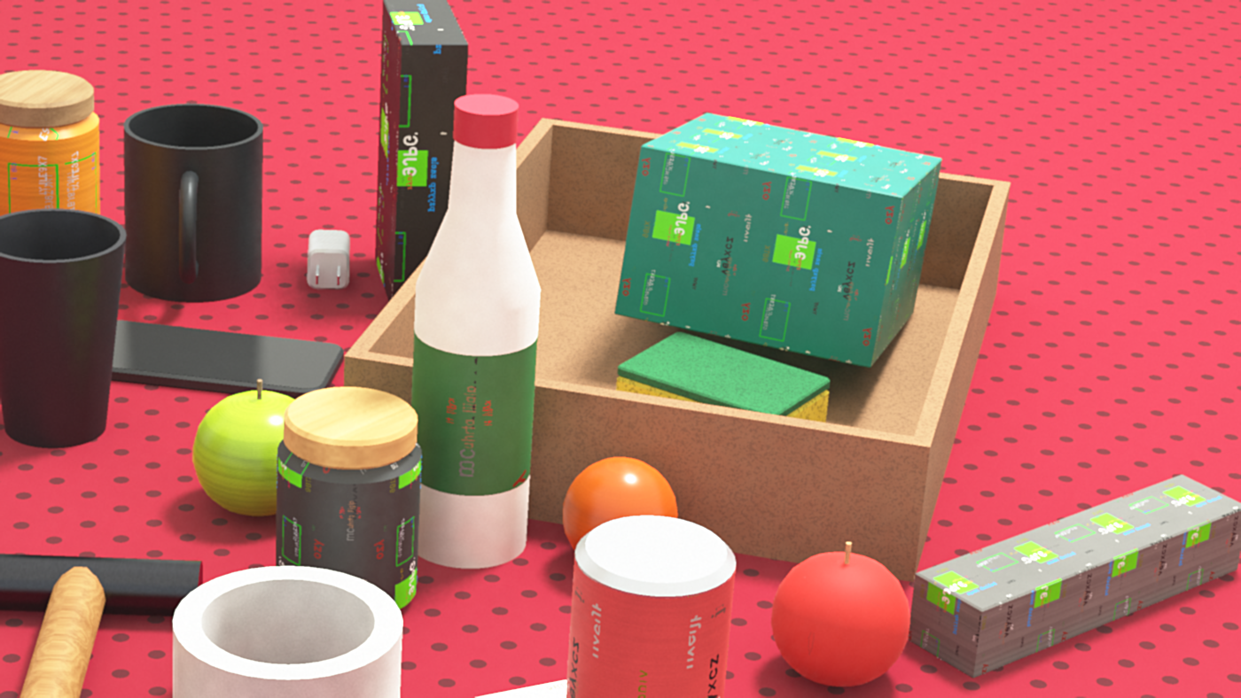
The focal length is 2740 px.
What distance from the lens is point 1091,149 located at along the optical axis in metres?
1.999

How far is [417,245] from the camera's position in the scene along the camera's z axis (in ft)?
5.316

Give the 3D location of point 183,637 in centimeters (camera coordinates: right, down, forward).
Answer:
(-18.8, 12.4, 117.9)

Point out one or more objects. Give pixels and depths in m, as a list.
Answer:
- box (1073, 575): 1.309 m

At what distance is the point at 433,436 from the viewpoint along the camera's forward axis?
133.0 cm

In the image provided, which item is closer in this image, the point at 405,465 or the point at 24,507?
the point at 405,465

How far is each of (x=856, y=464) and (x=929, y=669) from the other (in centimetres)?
11.6

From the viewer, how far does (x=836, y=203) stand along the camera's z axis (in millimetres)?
1506

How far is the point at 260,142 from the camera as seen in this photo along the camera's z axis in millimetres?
1629

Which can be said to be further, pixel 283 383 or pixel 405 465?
pixel 283 383

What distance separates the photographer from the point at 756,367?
1506 millimetres

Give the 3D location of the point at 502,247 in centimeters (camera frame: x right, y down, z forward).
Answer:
(-5.6, -4.8, 129.9)

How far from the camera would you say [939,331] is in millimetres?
1659

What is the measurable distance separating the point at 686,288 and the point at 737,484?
0.637 feet

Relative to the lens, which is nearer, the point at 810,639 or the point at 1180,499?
the point at 810,639

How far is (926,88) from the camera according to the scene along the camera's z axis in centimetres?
210.7

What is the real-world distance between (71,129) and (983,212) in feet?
1.835

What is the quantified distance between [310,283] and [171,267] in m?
0.087
